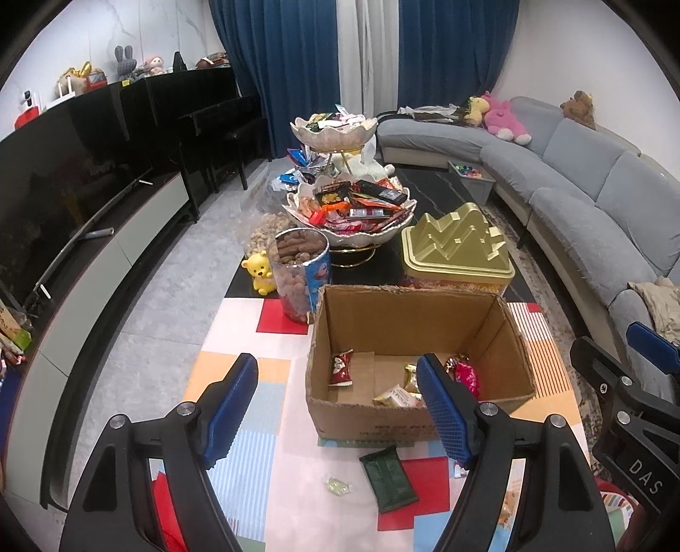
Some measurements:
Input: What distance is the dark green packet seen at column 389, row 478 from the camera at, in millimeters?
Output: 269mm
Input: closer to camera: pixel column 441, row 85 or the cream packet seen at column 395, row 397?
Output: The cream packet seen at column 395, row 397
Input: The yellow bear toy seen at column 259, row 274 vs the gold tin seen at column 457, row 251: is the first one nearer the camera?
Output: No
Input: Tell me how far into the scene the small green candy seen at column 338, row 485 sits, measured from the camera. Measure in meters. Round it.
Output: 0.27m
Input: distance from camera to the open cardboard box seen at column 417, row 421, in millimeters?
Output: 227mm
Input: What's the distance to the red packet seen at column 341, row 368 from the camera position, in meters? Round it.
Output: 0.37m
